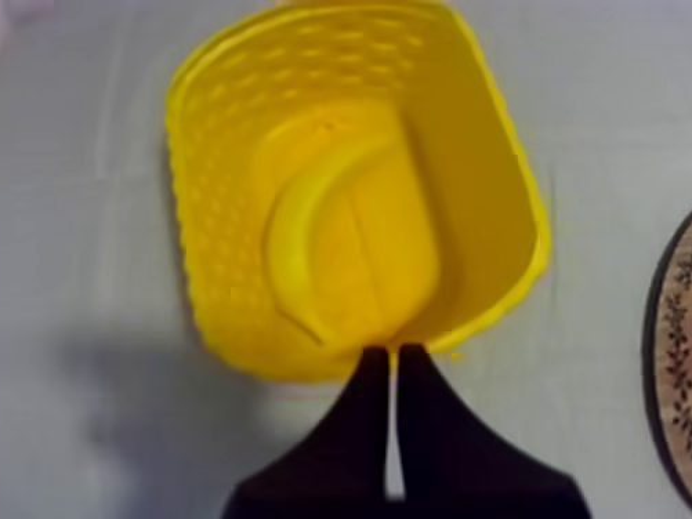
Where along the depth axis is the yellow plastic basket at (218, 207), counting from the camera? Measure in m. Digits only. 0.337
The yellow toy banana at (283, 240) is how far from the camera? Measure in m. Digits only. 0.387
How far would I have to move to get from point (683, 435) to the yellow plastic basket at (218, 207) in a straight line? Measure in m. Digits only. 0.367
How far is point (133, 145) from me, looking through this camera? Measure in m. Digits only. 0.427
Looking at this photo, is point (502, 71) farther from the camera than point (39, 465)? yes
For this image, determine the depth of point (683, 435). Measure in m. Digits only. 0.321
